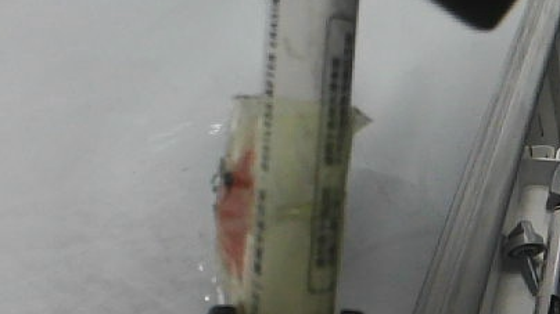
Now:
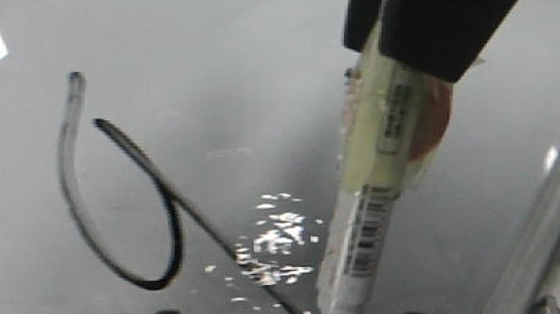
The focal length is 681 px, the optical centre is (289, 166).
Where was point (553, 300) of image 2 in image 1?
[529, 225]
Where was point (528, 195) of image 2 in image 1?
[478, 117]
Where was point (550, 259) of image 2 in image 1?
[512, 184]
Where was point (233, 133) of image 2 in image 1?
[108, 105]
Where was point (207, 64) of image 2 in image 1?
[63, 27]
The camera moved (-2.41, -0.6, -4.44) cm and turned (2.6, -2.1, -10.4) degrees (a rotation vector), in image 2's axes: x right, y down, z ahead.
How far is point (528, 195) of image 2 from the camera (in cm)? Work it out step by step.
Match in image 1: (478, 117)
Lens distortion: small
Without the rotation = (478, 117) rotated by (-2.6, 2.1, 10.4) degrees = (508, 185)
Parallax in x = 508 - 528 = -20 px
Pixels from centre = 508 - 289 = 219 px
Depth = (focal length * move right - pixels from centre * move ahead) / parallax = (681 * (-2.41) - 219 * (-4.44)) / (-20) = (-1641.21 - (-972.36)) / (-20) = -668.85 / (-20) = 33.4 cm
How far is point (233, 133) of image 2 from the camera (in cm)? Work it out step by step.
Match in image 1: (108, 105)
Lens distortion: small
Without the rotation = (108, 105) rotated by (-2.6, 2.1, 10.4) degrees = (146, 107)
Parallax in x = 146 - 233 = -87 px
Pixels from centre = 146 - 289 = -143 px
Depth = (focal length * move right - pixels from centre * move ahead) / parallax = (681 * (-2.41) - (-143) * (-4.44)) / (-87) = (-1641.21 - 634.92) / (-87) = -2276.13 / (-87) = 26.2 cm
